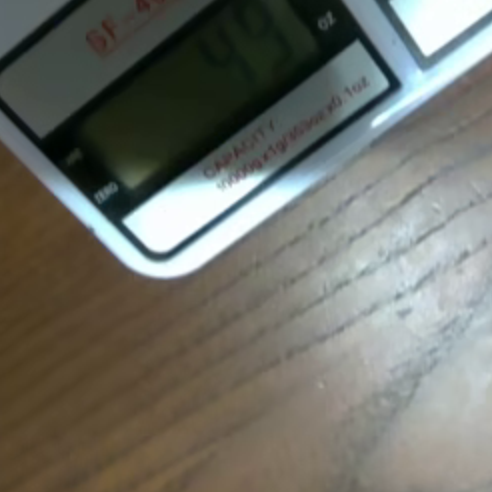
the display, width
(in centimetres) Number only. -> 2.1
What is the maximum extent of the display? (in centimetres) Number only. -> 5.1
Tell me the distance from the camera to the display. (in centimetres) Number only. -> 13.5
